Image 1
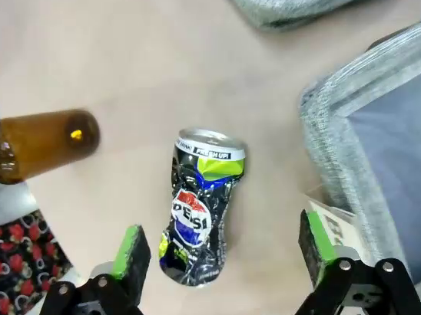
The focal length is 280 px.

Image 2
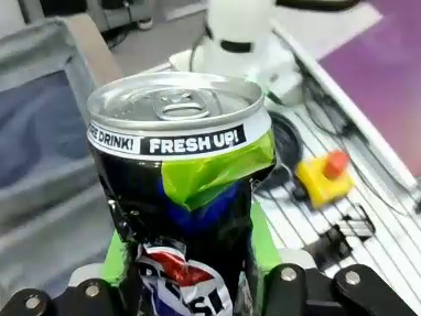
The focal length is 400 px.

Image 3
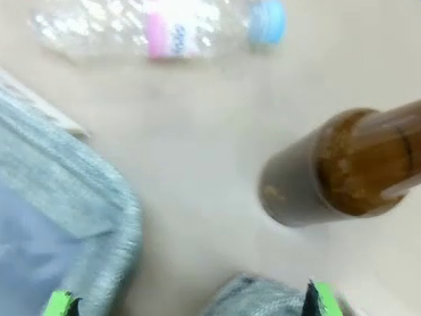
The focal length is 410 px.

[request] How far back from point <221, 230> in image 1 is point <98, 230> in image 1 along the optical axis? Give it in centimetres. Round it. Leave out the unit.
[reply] 7
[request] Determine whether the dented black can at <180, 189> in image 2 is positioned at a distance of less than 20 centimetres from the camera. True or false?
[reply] true
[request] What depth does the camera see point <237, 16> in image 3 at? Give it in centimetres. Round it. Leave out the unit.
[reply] 28
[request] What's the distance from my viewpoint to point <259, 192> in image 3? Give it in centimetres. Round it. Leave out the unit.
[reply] 29
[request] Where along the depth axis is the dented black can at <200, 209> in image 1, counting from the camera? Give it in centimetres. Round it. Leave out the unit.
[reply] 21
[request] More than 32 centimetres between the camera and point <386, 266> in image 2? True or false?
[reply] true
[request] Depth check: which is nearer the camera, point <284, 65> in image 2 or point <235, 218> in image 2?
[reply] point <235, 218> in image 2
